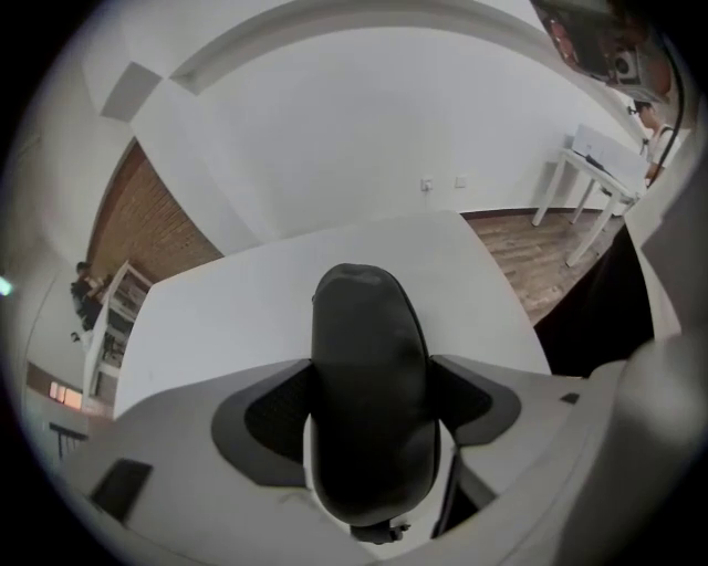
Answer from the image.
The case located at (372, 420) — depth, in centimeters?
8.0cm from the camera.
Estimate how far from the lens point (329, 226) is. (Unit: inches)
44.0in.
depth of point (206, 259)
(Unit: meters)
It's about 1.234m away.
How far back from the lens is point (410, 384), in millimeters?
Close to 86mm.
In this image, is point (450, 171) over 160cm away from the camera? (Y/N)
N
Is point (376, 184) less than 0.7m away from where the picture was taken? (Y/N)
N
